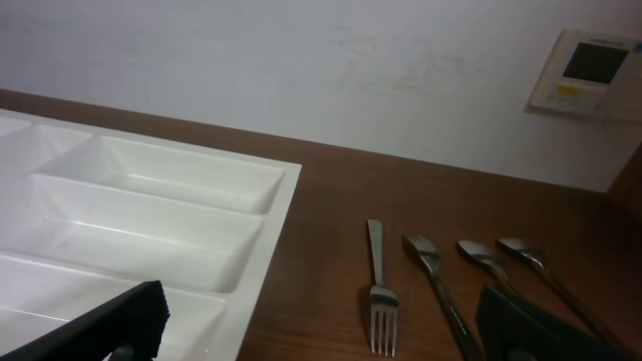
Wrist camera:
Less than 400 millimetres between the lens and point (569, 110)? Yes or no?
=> no
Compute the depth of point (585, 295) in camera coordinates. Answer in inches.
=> 14.5 inches
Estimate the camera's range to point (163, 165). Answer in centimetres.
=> 42.1 centimetres
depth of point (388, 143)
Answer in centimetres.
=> 61.8 centimetres
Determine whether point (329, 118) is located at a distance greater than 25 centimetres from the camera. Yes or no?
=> yes
